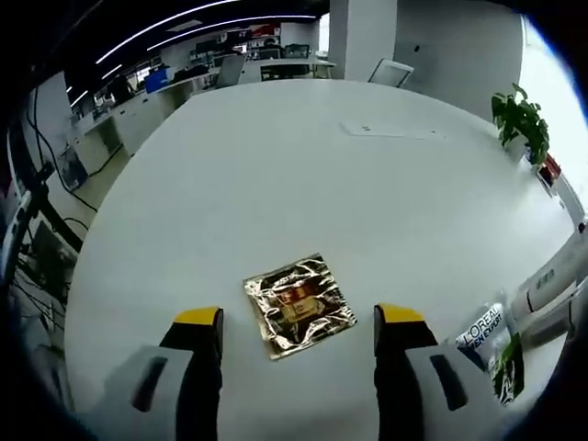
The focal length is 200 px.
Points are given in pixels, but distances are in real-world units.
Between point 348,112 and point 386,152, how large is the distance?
0.175 meters

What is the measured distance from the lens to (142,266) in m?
0.143

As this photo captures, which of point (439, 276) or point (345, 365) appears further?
point (439, 276)

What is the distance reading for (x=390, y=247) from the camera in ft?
0.518

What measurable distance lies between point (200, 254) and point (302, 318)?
102mm

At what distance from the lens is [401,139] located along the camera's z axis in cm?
29.8

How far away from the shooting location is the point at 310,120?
1.089 ft

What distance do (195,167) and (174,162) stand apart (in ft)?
0.194

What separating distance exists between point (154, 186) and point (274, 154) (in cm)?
18.2

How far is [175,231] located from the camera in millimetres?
171

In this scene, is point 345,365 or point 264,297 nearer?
point 345,365

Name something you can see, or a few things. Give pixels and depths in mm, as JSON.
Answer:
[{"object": "paper sheet", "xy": [390, 130], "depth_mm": 319}, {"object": "gold foil sachet", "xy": [299, 307], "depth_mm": 128}, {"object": "white table", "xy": [303, 175], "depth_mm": 223}]

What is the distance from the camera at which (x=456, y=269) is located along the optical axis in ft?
0.451

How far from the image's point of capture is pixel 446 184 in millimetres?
219

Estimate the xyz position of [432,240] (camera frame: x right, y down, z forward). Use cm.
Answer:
(13.4, 2.1, 16.0)

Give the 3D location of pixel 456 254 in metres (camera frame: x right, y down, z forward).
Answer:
(0.160, 0.036, 0.147)

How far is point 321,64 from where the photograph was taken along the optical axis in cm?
166.2

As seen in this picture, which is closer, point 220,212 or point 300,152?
point 220,212
